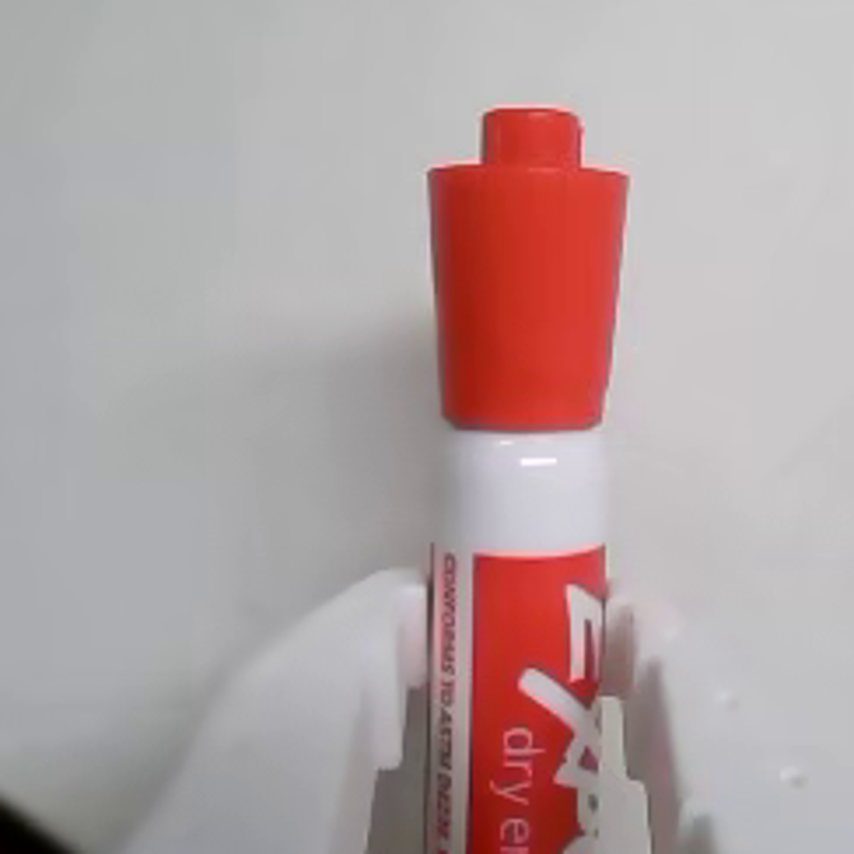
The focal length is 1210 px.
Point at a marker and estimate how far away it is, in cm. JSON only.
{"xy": [523, 218], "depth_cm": 12.3}
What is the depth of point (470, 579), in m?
0.133
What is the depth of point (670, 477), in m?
0.170
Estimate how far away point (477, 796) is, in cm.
13.4
